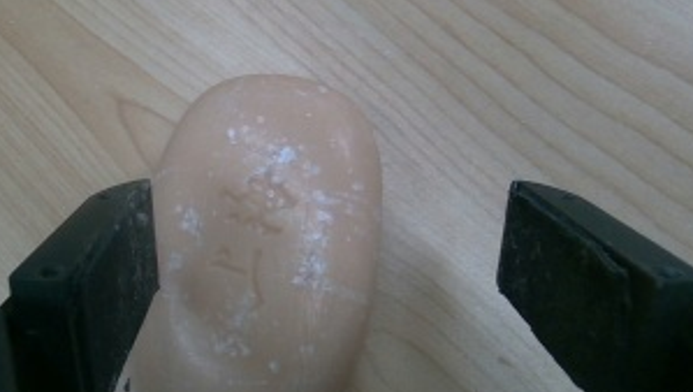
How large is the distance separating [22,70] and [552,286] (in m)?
0.158

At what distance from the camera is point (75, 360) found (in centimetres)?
6.1

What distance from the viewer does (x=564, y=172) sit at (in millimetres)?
144

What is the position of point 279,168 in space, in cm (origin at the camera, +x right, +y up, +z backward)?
(-1.5, 0.6, -11.2)

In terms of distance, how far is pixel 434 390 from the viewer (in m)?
0.129

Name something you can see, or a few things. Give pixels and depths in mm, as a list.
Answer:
- peach-coloured soap bar (267, 260): 108 mm

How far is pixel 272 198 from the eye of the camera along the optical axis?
111 mm

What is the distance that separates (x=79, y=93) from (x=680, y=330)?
15.3cm

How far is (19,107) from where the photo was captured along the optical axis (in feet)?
0.472

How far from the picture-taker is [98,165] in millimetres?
140

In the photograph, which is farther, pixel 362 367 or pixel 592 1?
pixel 592 1

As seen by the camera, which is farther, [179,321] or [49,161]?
[49,161]

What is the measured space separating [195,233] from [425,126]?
7.3cm

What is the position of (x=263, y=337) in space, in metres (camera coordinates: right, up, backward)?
(-0.018, -0.030, -0.105)

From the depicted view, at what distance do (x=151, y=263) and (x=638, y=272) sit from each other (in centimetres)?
7.9

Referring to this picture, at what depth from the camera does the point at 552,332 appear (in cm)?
8.8

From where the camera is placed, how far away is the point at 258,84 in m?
0.121

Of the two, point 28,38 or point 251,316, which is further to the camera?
point 28,38
